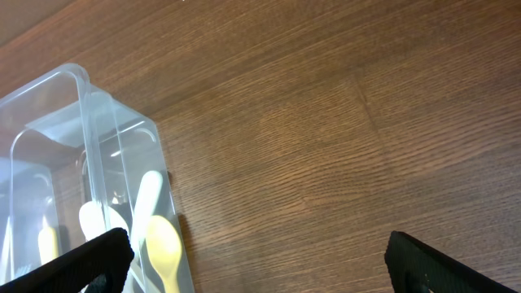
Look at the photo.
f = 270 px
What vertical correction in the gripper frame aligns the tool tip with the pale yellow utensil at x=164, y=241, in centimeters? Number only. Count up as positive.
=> -10
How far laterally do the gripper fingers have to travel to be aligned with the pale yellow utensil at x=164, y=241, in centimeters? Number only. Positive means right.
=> -8
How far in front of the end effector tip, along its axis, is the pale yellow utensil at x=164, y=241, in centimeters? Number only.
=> 11
